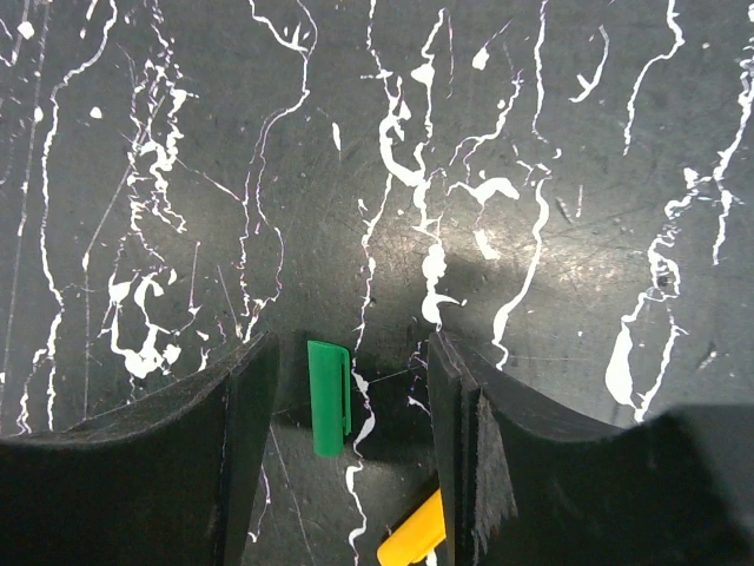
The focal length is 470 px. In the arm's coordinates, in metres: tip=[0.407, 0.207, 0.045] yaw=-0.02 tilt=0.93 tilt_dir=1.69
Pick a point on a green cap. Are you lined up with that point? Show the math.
Green cap: pixel (329, 395)
Where the gripper would land if lowered vertically: (366, 334)
Offset right in the image ≈ -0.013 m
Offset up in the image ≈ -0.021 m
Image right, in the arm's axes = (cos(yaw), sin(yaw)) = (cos(-0.02), sin(-0.02)) = (1.000, -0.020)
Image up, in the arm's axes = (-sin(yaw), cos(yaw)) = (0.020, 1.000)
Move = offset right × image right + offset up × image up = -0.013 × (1.000, -0.020) + (-0.021) × (0.020, 1.000) = (-0.013, -0.021) m
Goal = tip + move = (0.407, 0.207) + (-0.013, -0.021) = (0.394, 0.186) m
Distance to move = √((-0.013)² + (-0.021)²) = 0.025 m
Lined up (within 0.02 m)? 0.025 ≥ 0.02, so no
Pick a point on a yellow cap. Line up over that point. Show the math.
Yellow cap: pixel (412, 539)
Where the gripper would land if lowered vertically: (366, 334)
Offset right in the image ≈ 0.017 m
Offset up in the image ≈ -0.073 m
Image right, in the arm's axes = (cos(yaw), sin(yaw)) = (cos(-0.02), sin(-0.02)) = (1.000, -0.020)
Image up, in the arm's axes = (-sin(yaw), cos(yaw)) = (0.020, 1.000)
Move = offset right × image right + offset up × image up = 0.017 × (1.000, -0.020) + (-0.073) × (0.020, 1.000) = (0.016, -0.073) m
Goal = tip + move = (0.407, 0.207) + (0.016, -0.073) = (0.423, 0.134) m
Distance to move = √(0.016² + (-0.073)²) = 0.075 m
Already lined up (within 0.02 m)? 0.075 ≥ 0.02, so no
